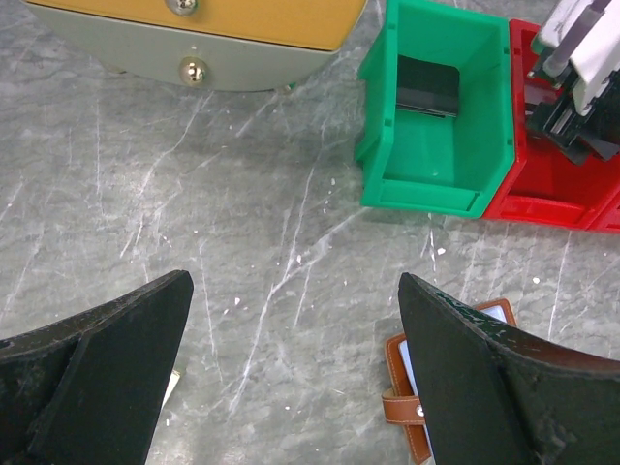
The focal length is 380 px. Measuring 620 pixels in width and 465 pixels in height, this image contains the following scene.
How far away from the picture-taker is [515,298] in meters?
0.388

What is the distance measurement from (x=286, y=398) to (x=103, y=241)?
20.8 cm

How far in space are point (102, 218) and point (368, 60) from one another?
0.285m

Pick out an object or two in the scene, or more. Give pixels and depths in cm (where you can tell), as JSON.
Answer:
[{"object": "green bin", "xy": [435, 184]}, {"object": "dark card", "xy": [426, 84], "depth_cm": 38.9}]

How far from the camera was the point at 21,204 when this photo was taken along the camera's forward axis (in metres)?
0.315

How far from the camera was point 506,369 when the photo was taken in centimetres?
7.7

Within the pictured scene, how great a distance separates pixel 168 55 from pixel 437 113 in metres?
0.262

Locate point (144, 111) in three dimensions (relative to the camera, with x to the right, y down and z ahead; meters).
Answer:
(-0.152, -0.114, 0.348)

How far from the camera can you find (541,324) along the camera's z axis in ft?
1.276

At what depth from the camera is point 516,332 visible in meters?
0.091

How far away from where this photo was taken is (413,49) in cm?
38.0

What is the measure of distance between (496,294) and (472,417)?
33.1 cm

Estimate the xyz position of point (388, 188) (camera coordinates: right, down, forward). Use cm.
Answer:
(7.0, -4.1, 33.4)

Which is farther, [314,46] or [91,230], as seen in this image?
[91,230]

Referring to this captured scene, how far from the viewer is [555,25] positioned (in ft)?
0.790

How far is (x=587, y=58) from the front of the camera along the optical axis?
0.781ft

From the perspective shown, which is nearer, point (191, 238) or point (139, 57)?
point (139, 57)

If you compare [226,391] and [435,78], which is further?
[435,78]
